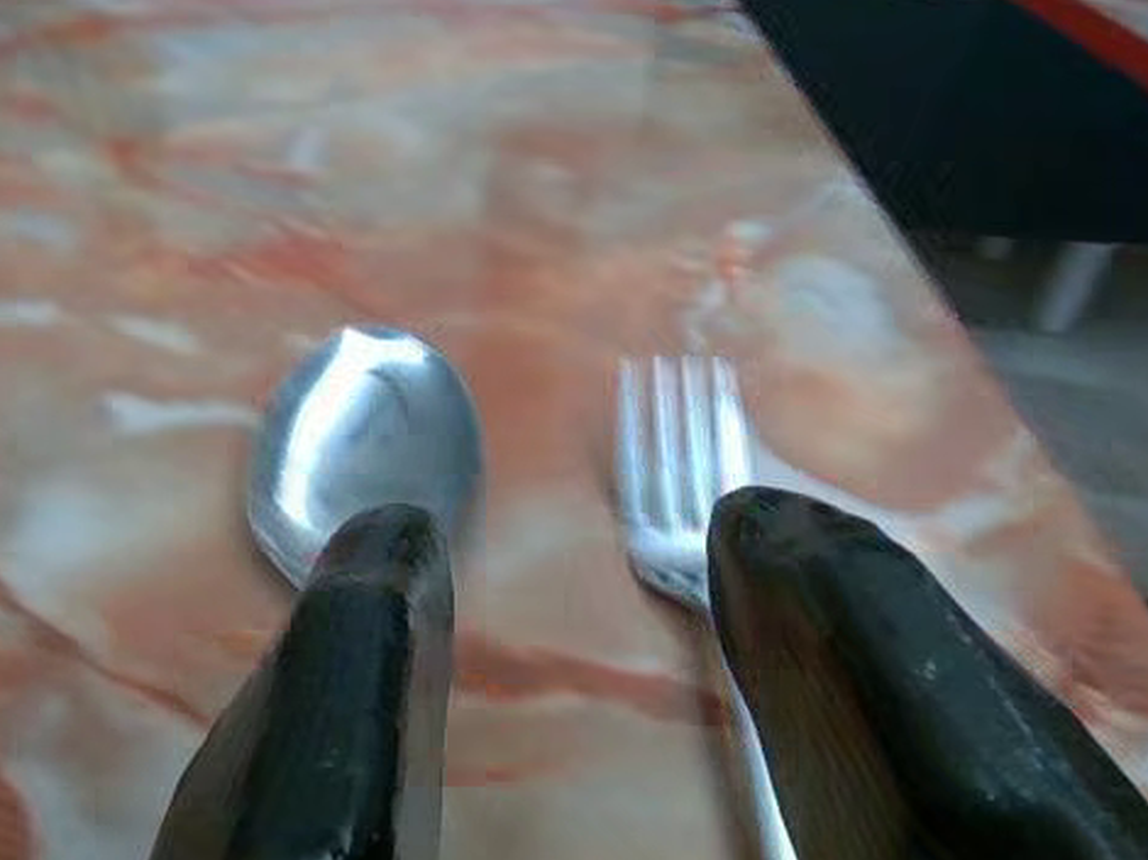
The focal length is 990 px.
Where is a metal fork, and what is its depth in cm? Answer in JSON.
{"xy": [682, 462], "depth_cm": 19.1}
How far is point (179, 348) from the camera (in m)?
0.216
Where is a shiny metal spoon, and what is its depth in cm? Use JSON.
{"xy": [367, 448], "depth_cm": 17.0}
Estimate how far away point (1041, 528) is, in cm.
18.7
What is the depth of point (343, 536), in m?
0.097
